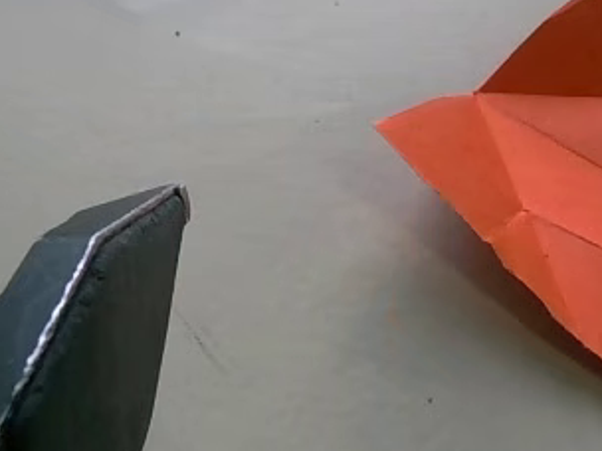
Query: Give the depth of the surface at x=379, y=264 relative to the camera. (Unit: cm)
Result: The surface at x=379, y=264 sits about 19.5 cm away.
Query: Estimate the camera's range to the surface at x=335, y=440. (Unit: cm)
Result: Somewhere near 16.3 cm.
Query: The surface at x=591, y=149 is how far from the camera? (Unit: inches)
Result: Somewhere near 8.6 in.
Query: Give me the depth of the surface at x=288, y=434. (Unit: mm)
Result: About 164 mm.
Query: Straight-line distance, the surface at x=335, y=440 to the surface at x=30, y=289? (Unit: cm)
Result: That's roughly 10.2 cm.
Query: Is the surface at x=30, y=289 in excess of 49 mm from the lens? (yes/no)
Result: Yes
